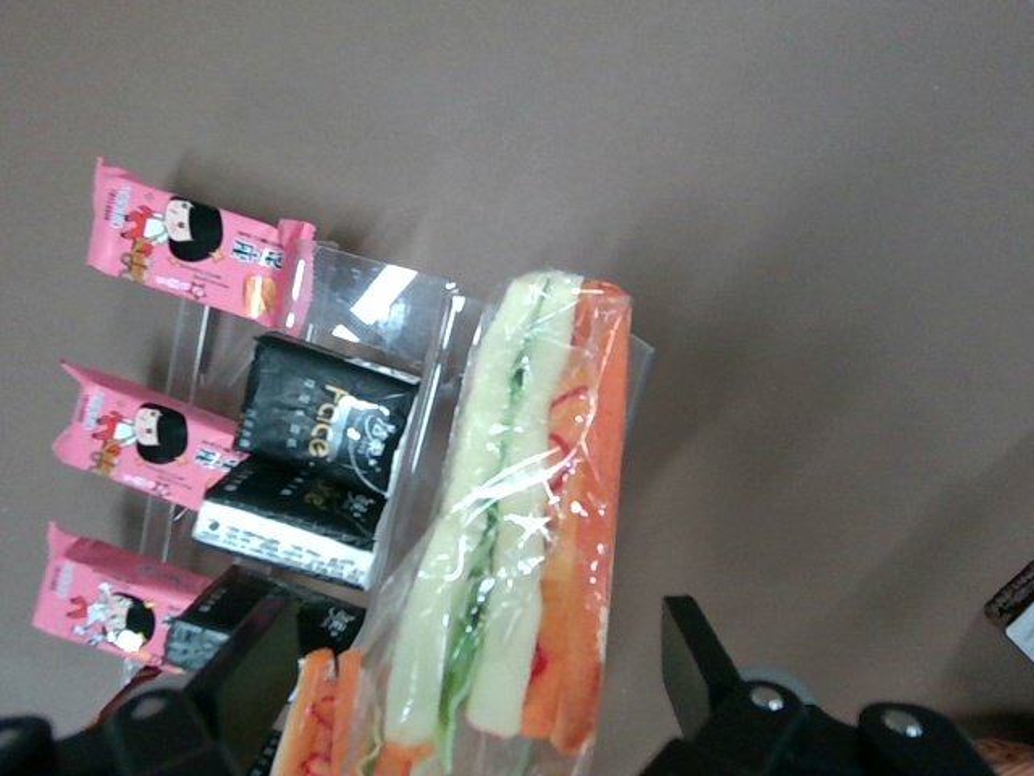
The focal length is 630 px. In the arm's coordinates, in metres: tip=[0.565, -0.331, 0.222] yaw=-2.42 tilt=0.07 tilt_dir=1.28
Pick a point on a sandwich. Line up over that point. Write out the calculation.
Sandwich: pixel (525, 503)
Spot straight below the gripper: (485, 602)
Gap right in the image ≈ 0.010 m
Gap up in the image ≈ 0.022 m
Image right, in the arm's axes = (cos(yaw), sin(yaw)) = (cos(-2.42), sin(-2.42)) = (-0.751, -0.661)
Image up, in the arm's axes = (-sin(yaw), cos(yaw)) = (0.661, -0.751)
Move = gap right * image right + gap up * image up = 0.010 * (-0.751, -0.661) + 0.022 * (0.661, -0.751) = (0.007, -0.023) m
New position = tip + move = (0.565, -0.331) + (0.007, -0.023) = (0.572, -0.354) m
Distance to move = sqrt(0.007^2 + (-0.023)^2) = 0.024 m
Already lined up (within 0.02 m)? 0.024 >= 0.02, so no
